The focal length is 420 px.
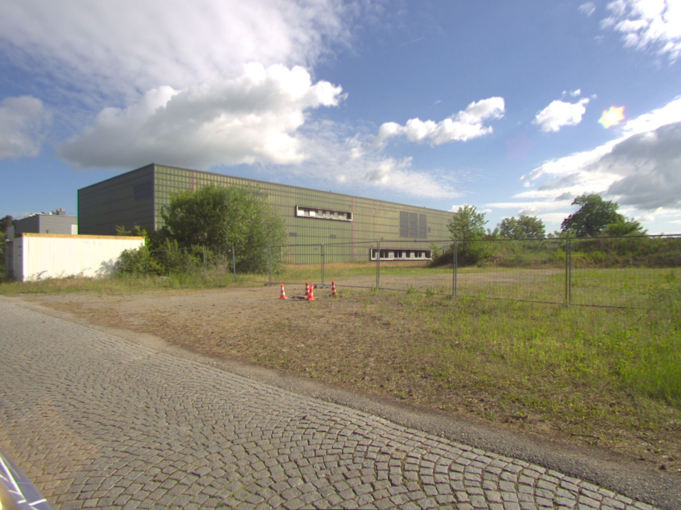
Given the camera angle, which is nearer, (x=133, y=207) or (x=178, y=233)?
(x=178, y=233)

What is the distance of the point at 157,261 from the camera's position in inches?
1044

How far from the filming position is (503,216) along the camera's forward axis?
7559cm

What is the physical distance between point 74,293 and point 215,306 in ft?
28.0

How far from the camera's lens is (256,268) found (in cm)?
2882

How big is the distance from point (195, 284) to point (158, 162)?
81.7ft

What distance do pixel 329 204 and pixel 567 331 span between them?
52.2 meters

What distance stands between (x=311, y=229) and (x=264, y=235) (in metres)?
26.5

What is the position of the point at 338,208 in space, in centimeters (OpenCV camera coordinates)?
(-31, -634, 5958)

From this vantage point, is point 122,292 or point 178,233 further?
point 178,233

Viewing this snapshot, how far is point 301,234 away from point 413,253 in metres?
26.7

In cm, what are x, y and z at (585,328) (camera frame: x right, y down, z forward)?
(427, 125, 742)

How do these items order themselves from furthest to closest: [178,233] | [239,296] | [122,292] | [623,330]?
[178,233]
[122,292]
[239,296]
[623,330]

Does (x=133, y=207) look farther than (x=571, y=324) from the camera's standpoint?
Yes

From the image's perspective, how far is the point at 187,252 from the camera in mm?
26757

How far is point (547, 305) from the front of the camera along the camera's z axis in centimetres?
1090

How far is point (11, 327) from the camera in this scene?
8839 mm

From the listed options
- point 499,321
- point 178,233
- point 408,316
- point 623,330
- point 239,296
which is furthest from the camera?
point 178,233

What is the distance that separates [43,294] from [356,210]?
4873cm

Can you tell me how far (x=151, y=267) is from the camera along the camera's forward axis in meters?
25.1

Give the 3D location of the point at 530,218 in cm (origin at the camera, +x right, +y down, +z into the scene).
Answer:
(3387, -632, 7565)

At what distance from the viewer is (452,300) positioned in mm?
12676

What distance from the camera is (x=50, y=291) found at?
18.5 m
